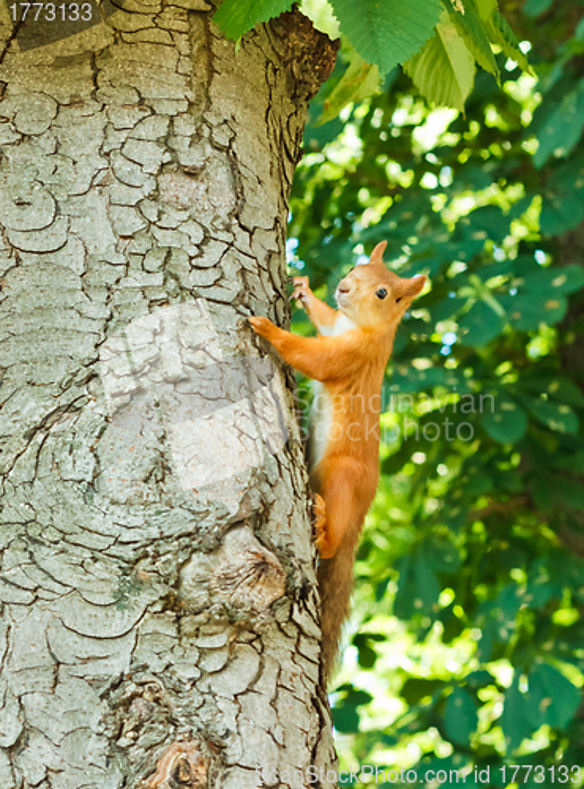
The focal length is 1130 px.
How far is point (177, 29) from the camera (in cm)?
67.9
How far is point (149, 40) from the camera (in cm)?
67.0
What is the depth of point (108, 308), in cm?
62.8
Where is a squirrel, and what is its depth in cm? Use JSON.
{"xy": [343, 415], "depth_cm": 85.3}
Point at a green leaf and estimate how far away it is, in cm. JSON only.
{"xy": [444, 68], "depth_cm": 75.0}
